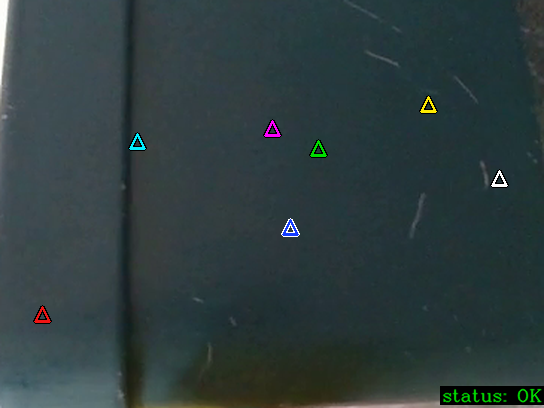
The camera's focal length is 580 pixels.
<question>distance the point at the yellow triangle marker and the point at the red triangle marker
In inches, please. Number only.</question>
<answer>2.3</answer>
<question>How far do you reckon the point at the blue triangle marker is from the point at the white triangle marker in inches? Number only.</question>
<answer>1.2</answer>
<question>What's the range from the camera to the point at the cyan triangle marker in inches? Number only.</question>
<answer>3.0</answer>
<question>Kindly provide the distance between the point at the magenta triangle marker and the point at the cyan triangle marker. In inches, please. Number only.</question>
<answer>0.7</answer>
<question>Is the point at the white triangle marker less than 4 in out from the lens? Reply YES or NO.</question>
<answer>YES.</answer>
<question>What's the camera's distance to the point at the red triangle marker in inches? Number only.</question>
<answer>2.7</answer>
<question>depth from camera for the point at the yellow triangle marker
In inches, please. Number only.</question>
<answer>3.3</answer>
